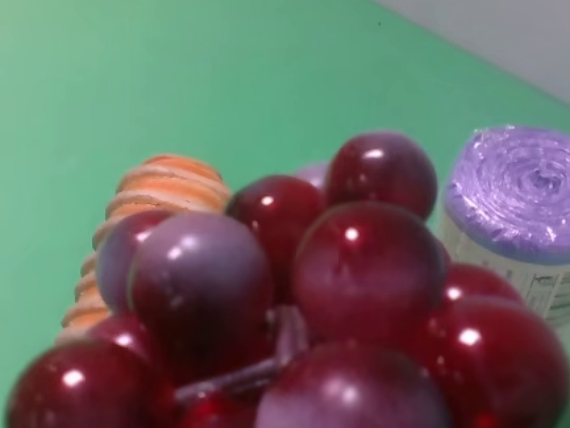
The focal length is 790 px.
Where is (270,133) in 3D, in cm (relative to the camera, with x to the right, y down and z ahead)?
(-0.9, -4.8, 47.6)

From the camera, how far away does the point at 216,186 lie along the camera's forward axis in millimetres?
396

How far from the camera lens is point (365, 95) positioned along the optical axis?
505 mm

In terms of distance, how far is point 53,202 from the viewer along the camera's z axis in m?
0.429

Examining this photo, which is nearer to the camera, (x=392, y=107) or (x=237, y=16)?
(x=392, y=107)

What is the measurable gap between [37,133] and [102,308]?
0.181 metres

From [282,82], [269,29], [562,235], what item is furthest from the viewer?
[269,29]

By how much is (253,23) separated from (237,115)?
103 millimetres

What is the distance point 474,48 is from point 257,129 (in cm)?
16.2

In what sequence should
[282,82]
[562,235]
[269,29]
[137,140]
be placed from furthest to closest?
[269,29], [282,82], [137,140], [562,235]

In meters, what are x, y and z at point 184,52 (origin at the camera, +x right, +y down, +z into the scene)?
(-0.067, -0.108, 0.534)

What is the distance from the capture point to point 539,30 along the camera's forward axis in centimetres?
49.2

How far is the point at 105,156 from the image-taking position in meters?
0.457

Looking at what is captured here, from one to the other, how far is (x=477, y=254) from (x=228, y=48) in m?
0.312

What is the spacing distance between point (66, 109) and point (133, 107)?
0.041 metres

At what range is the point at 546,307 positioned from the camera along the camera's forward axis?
11.06 inches

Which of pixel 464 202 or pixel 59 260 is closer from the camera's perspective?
pixel 464 202

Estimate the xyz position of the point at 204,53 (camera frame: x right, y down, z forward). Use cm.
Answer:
(-5.4, -10.6, 53.3)

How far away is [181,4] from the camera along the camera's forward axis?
57.5 centimetres

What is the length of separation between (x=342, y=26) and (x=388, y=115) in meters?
0.100

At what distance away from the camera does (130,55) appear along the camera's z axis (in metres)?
0.528

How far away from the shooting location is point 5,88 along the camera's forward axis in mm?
499
